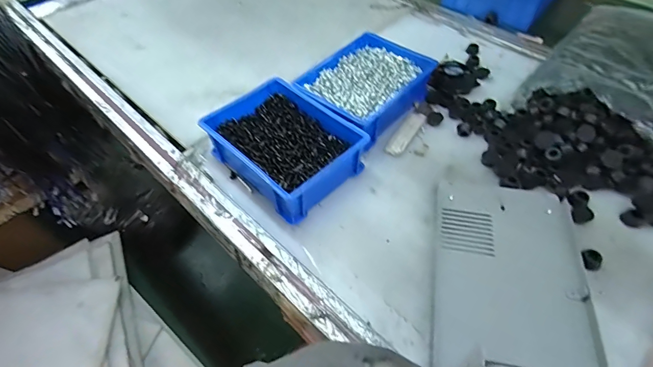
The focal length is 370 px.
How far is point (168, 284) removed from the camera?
1.269 meters

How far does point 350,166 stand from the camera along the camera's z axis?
1.617 ft

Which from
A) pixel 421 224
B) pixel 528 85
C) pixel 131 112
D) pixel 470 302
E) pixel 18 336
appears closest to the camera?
pixel 470 302

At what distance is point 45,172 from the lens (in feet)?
3.366

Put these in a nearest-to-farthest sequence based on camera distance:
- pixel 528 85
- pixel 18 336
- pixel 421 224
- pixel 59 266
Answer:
pixel 421 224, pixel 528 85, pixel 18 336, pixel 59 266

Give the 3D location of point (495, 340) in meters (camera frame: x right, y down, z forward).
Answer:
(0.171, 0.159, 0.373)

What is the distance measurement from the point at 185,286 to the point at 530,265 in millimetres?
1149

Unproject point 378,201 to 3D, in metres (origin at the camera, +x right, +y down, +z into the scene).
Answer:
(0.070, 0.024, 0.495)

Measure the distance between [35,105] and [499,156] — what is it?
1.081m

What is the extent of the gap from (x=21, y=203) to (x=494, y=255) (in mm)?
1265

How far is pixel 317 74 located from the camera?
0.577 meters

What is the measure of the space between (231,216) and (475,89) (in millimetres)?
440

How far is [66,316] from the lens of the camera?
927 mm

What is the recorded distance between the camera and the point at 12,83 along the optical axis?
88.7 centimetres

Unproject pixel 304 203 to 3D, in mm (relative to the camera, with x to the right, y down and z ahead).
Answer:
(-27, 24, 452)

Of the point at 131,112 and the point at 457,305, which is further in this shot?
the point at 131,112

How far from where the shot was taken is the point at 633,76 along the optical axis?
52.1 centimetres

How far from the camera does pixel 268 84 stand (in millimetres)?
561

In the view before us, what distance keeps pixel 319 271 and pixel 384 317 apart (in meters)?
0.090

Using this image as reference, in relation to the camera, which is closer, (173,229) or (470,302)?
(470,302)

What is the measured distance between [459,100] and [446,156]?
4.37 inches

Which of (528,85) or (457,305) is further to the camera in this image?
(528,85)

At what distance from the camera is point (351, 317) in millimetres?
398
